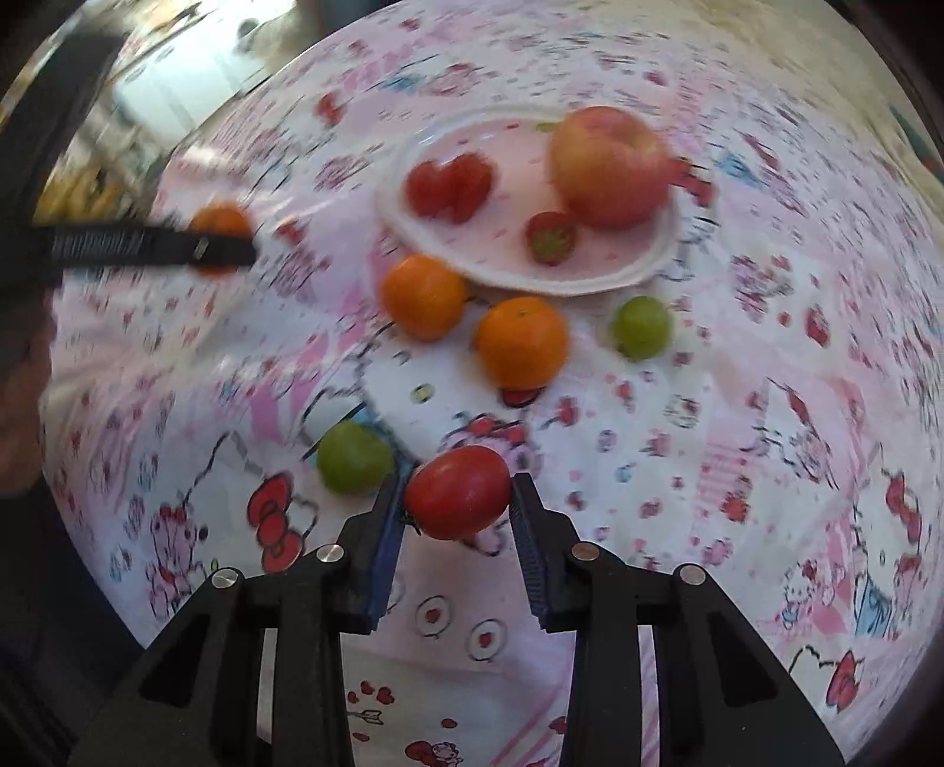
Q1. Which sits closer to the camera, the white plate at (487, 249) or the red fruit at (460, 491), in this frame?
A1. the red fruit

Q2. Judging by the image, how wide do you think the red fruit at (460, 491) is? Answer in meters.
A2. approximately 0.032 metres

Q3. Guess how far the pink Hello Kitty cloth at (182, 469) is from the lens. Answer in meters.
A3. approximately 0.152 metres

